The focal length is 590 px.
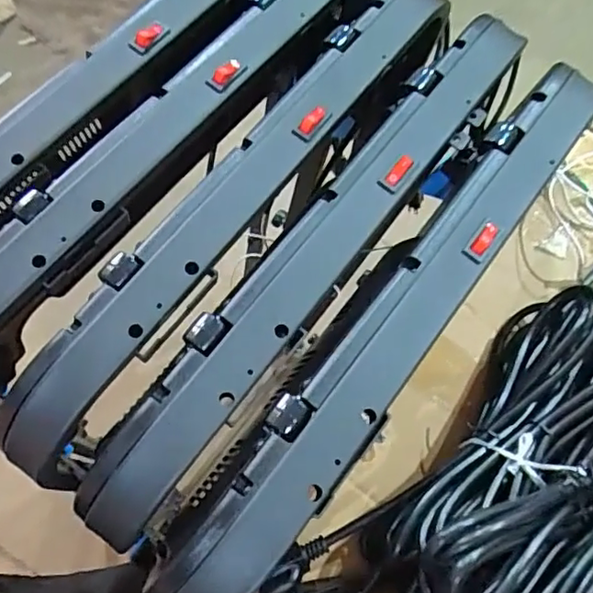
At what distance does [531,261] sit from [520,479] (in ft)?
0.647

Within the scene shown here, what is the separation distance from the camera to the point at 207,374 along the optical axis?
32.8 cm

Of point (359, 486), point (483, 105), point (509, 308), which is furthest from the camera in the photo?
point (483, 105)

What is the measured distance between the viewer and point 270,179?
0.381 m

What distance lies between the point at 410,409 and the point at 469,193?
16.2 cm

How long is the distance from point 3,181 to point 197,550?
0.862 feet

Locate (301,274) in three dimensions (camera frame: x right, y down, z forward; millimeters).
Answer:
(3, -13, 351)

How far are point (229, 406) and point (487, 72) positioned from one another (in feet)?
0.941

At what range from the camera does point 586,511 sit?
0.343 meters

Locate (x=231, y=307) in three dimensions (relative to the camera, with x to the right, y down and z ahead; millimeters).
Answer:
(-38, 6, 344)

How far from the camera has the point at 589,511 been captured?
34.3 centimetres

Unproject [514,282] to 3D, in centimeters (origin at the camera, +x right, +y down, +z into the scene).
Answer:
(17.4, -1.1, 47.9)

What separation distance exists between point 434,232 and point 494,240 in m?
0.035

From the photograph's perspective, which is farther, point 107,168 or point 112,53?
point 112,53

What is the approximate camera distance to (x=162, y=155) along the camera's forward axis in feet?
1.273

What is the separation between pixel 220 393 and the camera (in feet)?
1.069

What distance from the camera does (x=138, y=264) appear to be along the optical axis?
1.161 feet

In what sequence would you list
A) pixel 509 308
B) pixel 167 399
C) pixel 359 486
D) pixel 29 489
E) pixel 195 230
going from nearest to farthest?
pixel 167 399 < pixel 195 230 < pixel 359 486 < pixel 509 308 < pixel 29 489

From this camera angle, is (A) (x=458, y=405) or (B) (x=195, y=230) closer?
(B) (x=195, y=230)

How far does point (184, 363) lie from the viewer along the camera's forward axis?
1.084 ft

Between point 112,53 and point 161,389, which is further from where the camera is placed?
point 112,53

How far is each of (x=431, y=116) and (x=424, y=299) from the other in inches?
5.24

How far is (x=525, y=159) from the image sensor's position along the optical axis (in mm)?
385
